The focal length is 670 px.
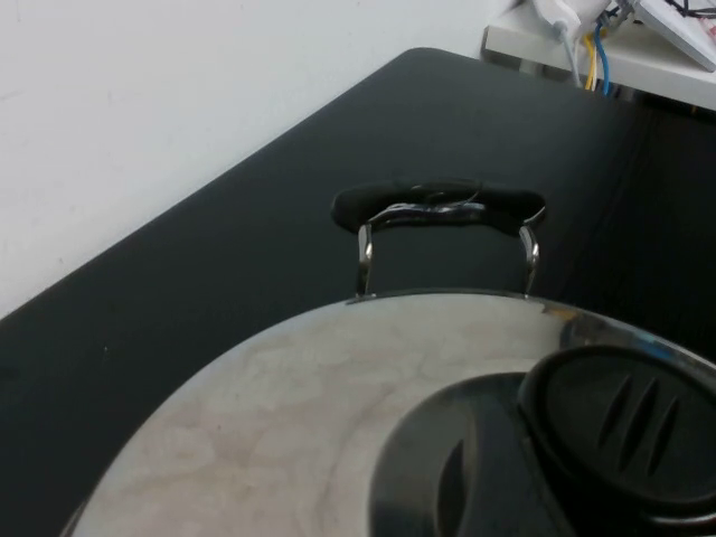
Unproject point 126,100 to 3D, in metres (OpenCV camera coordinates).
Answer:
(-0.158, -0.124, 0.476)

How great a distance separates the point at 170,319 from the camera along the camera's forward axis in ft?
1.50

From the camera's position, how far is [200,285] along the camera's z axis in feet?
1.60

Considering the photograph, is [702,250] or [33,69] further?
[702,250]

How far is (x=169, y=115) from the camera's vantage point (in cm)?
52.1

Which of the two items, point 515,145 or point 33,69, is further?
point 515,145

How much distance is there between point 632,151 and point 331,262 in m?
0.38

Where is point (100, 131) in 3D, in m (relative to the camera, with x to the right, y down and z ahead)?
(-0.173, -0.100, 0.463)

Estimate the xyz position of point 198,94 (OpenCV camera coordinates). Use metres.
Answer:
(-0.124, -0.147, 0.544)

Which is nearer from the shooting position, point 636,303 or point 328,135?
point 636,303

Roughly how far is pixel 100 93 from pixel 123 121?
31 mm

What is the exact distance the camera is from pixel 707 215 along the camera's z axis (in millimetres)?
609

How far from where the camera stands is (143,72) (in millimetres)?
481

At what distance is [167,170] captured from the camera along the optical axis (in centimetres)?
54.2

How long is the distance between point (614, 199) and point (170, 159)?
1.292 feet

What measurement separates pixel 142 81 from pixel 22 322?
18.6cm

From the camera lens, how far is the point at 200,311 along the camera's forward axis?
0.47 m

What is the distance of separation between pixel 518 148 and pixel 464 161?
0.07m

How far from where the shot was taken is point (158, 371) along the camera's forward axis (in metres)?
0.42

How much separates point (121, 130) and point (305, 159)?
0.694 ft

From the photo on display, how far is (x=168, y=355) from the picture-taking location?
1.414 ft
